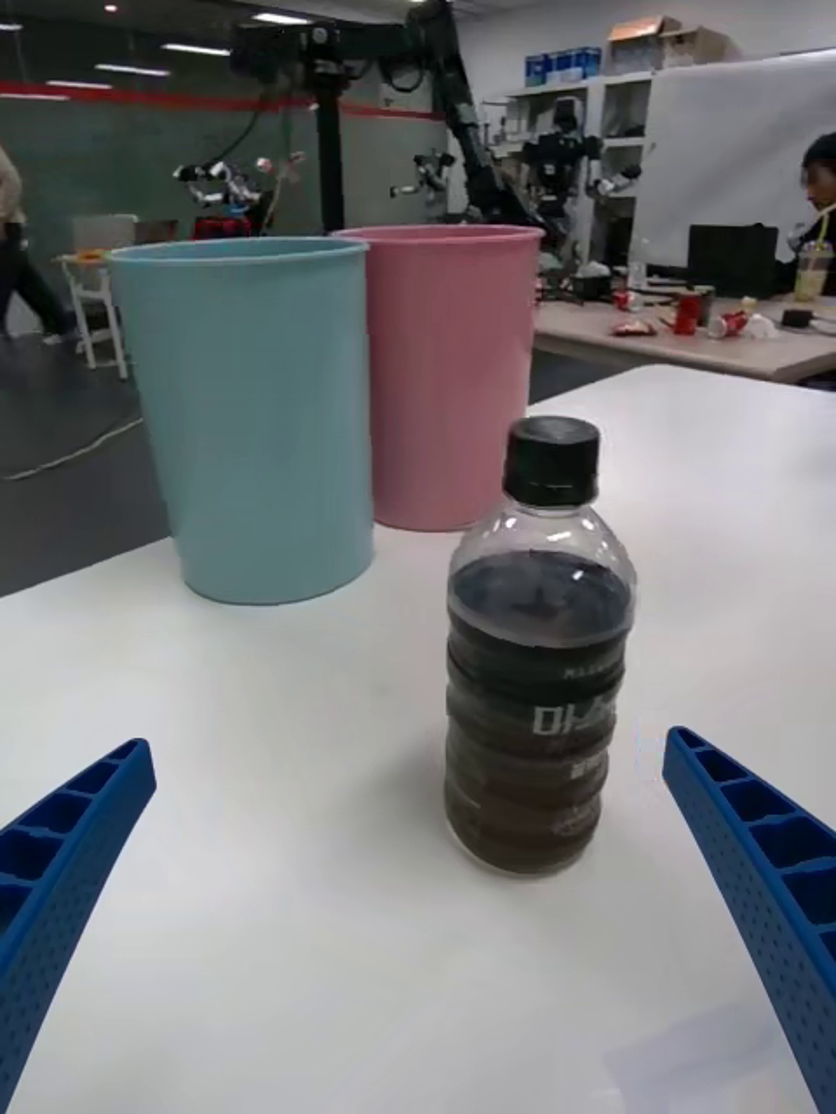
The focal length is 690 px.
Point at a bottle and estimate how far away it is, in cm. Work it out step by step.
Position in the image: (535, 651)
Opposite edges: (447, 645), (623, 647)
Size in the image = sqrt((623 - 447)^2 + (647 - 645)^2) = 176 px
Real size ≈ 6.3 cm
Depth = focal length * real size / size in the image = 690 * 6.3 / 176 = 24.7 cm
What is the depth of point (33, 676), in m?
0.407
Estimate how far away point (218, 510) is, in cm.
43.9
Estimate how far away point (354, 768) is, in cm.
33.6
